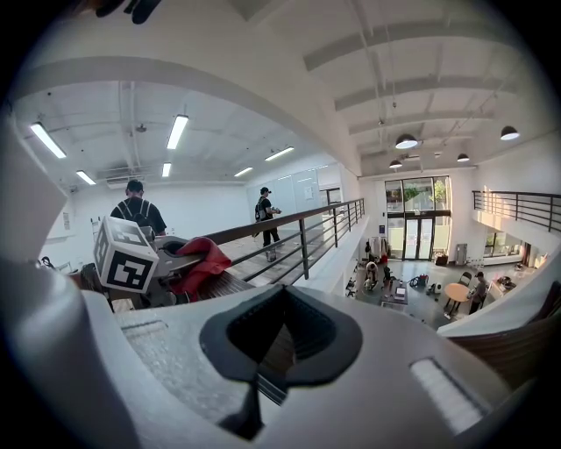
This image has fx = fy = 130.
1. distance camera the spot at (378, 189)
approximately 5932 mm
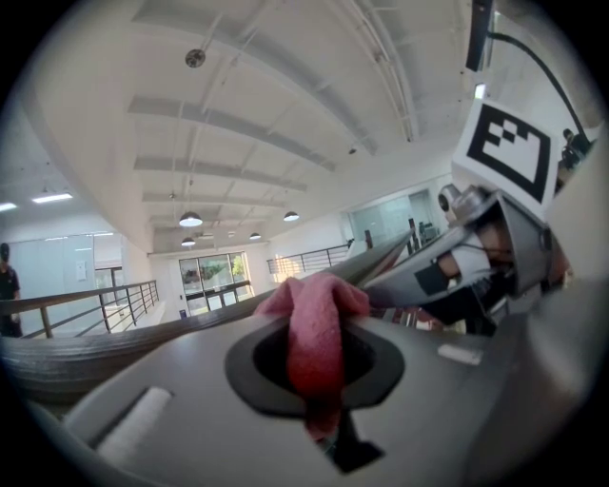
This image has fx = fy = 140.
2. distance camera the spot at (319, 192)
approximately 5449 mm
